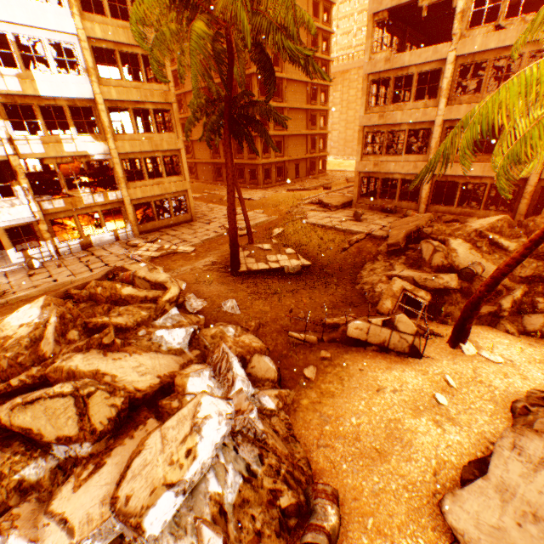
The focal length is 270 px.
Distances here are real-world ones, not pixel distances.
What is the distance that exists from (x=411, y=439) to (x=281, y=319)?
17.7 ft

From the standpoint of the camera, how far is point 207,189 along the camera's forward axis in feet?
122

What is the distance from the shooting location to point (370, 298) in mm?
11055

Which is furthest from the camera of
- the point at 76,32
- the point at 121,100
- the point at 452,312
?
the point at 121,100

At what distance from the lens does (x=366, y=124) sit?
18.9 meters

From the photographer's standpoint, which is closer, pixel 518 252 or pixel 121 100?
pixel 518 252

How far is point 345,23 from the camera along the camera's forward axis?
214 feet

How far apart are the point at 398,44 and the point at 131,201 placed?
73.9ft

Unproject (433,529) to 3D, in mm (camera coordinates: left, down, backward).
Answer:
(-2431, 3894, -4105)

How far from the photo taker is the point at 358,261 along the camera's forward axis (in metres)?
14.1

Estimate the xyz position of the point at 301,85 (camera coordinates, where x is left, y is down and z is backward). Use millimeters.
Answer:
(-3861, -24565, -35812)

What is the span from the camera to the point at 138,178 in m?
25.4

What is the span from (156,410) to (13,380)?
271 centimetres

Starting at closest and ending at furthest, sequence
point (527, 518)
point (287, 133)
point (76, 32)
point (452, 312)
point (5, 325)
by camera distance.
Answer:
point (527, 518) → point (5, 325) → point (452, 312) → point (76, 32) → point (287, 133)

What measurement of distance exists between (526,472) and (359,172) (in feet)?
64.5

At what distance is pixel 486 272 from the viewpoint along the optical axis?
423 inches

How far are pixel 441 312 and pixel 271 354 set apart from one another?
6189mm

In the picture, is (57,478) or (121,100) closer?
(57,478)

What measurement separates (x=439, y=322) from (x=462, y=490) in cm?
605

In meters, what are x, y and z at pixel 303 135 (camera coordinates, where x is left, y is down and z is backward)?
(-4.54, -19.45, -38.78)

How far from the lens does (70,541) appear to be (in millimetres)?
3303

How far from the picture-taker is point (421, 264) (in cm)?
1209

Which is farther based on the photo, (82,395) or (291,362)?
(291,362)
